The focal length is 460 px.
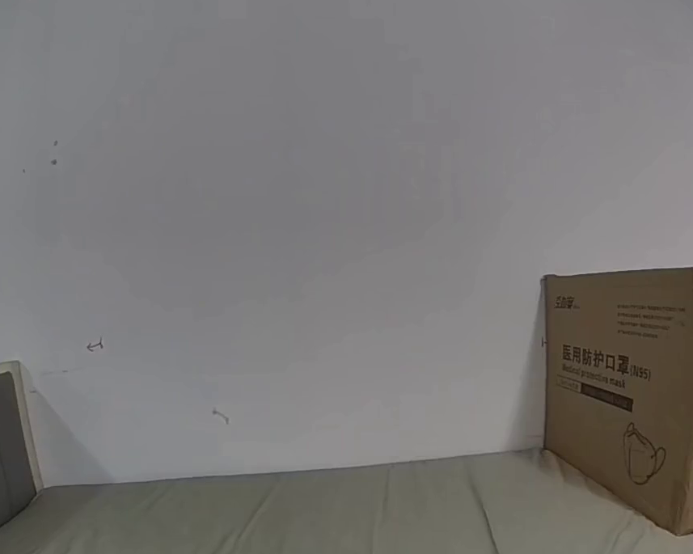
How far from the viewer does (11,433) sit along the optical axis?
93.9cm

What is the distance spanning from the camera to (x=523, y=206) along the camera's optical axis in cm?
125.8

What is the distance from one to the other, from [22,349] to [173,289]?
0.497 m

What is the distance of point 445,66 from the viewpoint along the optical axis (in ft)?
4.141

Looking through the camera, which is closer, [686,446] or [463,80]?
[686,446]

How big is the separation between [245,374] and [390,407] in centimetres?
39.2

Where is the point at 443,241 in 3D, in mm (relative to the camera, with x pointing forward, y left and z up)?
(1227, -257, 101)

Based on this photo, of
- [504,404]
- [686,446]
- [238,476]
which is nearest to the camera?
[686,446]

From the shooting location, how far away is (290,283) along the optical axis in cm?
117.8

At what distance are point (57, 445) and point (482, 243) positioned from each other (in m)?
1.325

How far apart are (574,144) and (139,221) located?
125.4 centimetres

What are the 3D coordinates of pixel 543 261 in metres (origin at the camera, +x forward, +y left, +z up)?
(1.256, -0.558, 0.066)

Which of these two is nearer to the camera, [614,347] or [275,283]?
[614,347]

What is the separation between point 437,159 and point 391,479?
2.764 feet

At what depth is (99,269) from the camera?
3.707 feet

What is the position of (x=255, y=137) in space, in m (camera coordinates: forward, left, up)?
(1.197, 0.229, 0.380)

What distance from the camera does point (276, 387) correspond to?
1.154 metres

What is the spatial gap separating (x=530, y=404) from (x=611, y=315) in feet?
1.331

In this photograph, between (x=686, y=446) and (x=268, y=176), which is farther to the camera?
(x=268, y=176)

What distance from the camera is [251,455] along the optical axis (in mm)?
1131

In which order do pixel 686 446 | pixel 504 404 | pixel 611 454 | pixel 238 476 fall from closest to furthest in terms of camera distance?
pixel 686 446, pixel 611 454, pixel 238 476, pixel 504 404

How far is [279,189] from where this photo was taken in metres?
1.192

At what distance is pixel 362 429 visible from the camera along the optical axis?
1.168m
